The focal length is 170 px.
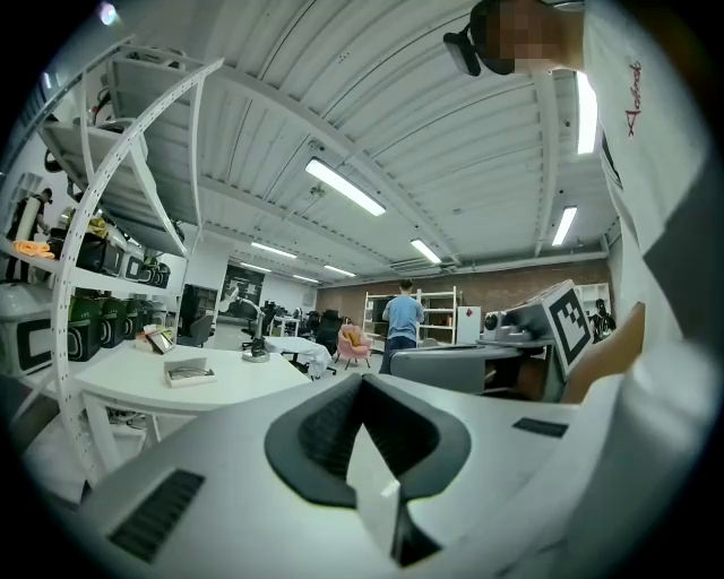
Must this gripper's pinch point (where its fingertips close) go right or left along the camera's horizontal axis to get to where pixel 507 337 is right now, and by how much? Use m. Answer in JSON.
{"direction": "right", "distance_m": 0.123}

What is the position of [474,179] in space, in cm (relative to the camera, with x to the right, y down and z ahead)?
(147.3, -140.7, 175.2)

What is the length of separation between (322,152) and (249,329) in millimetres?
3494

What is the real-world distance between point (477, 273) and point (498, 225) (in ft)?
5.832

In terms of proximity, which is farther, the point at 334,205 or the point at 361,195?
the point at 334,205

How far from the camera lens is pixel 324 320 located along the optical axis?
123.50 inches

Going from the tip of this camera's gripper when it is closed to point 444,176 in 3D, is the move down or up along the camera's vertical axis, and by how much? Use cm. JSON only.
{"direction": "up", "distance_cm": 148.3}

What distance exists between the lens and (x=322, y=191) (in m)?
1.898

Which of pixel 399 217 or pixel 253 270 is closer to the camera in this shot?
pixel 399 217

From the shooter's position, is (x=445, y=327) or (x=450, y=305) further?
(x=450, y=305)

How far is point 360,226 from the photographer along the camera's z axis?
3.359m

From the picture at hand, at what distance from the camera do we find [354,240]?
13.051 feet

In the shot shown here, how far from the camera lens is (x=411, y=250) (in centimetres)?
414.8

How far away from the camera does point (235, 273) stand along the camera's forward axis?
4460 mm

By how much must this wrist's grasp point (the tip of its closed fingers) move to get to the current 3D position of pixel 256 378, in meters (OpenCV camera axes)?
(-0.420, 0.306, 0.455)

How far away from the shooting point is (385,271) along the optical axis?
17.331 feet

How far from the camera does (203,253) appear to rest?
3776 millimetres

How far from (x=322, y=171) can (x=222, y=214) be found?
3.069 metres

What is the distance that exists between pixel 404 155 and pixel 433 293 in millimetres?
3395

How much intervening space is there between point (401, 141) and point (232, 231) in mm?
4438

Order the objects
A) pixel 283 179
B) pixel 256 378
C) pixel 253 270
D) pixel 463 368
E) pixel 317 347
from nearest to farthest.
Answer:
pixel 463 368 → pixel 256 378 → pixel 317 347 → pixel 283 179 → pixel 253 270

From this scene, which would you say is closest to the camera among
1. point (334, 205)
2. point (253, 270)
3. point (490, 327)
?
point (490, 327)

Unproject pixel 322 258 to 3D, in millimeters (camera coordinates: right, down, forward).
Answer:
(-1170, -900, 5147)

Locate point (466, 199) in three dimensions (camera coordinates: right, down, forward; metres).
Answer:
(1.574, -1.313, 2.140)

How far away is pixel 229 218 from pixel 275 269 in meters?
1.934

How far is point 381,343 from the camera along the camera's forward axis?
15.724 ft

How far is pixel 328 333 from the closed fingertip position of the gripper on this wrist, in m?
3.057
